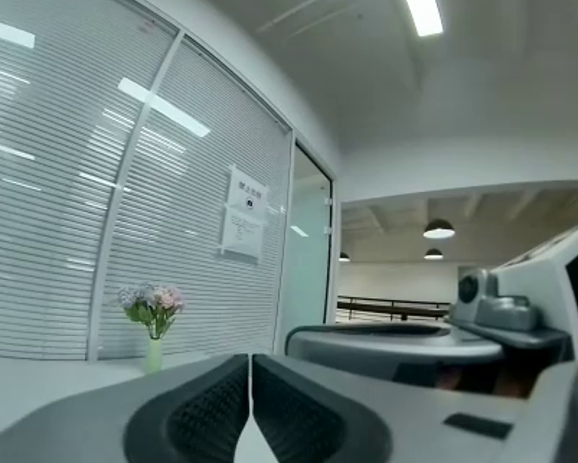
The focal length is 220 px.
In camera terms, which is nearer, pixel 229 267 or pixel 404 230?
pixel 229 267

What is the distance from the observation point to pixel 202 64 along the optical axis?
3.371ft

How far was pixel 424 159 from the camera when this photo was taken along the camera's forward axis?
7.195 feet

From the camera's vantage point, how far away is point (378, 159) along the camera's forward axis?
2489 millimetres

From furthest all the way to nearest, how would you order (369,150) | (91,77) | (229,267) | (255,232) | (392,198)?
(369,150) > (392,198) > (255,232) > (229,267) > (91,77)

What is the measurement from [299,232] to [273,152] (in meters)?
0.681

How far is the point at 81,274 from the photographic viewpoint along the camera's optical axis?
0.501 meters

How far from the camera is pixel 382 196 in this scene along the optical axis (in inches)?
91.98

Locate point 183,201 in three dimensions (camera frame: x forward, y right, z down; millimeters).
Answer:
(878, -459, -141)

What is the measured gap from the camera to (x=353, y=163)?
2644 millimetres

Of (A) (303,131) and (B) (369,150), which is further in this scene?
(B) (369,150)

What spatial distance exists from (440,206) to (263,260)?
3846mm

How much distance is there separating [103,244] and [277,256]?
104.3 centimetres

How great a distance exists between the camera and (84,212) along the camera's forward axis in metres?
0.527

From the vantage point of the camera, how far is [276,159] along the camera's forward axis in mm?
1535

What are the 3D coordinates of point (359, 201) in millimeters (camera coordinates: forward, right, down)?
(2489, 809, -346)

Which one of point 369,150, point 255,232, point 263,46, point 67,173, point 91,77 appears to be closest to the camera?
point 67,173

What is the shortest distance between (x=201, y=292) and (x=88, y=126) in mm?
835

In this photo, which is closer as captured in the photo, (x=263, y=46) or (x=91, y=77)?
(x=91, y=77)

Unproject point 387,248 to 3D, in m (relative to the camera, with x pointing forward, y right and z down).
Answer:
(5.243, 2.407, 0.399)

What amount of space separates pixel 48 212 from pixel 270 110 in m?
1.531

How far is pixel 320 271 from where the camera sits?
212.9 centimetres

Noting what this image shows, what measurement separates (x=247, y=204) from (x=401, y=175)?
187.5cm
